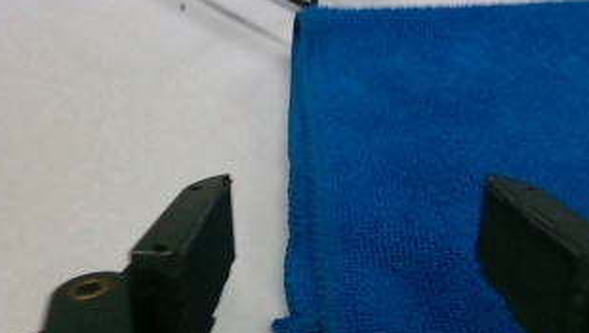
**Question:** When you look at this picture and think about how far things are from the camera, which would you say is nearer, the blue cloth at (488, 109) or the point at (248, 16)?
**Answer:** When the blue cloth at (488, 109) and the point at (248, 16) are compared by distance to the camera, the closer is the blue cloth at (488, 109).

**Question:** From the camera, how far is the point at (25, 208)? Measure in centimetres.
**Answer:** From the viewpoint of this photo, the point at (25, 208) is 16.8 centimetres away.

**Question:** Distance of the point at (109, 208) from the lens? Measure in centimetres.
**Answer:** Seen from the camera, the point at (109, 208) lies at a depth of 16.4 centimetres.

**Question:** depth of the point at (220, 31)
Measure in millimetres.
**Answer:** The camera is separated from the point at (220, 31) by 213 millimetres.

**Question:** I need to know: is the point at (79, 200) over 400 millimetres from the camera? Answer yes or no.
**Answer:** No

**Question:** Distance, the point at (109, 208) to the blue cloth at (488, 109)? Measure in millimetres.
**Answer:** The distance separating the point at (109, 208) and the blue cloth at (488, 109) is roughly 152 millimetres.

